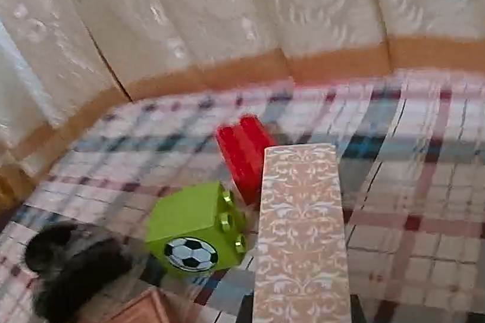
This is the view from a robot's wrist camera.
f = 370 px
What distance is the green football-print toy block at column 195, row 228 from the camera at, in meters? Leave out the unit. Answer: 0.160
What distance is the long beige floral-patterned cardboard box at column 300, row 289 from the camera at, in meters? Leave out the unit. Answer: 0.095
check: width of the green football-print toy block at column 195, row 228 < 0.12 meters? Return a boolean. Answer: true
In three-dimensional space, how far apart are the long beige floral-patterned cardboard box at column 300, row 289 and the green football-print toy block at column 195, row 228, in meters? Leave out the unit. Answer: 0.082
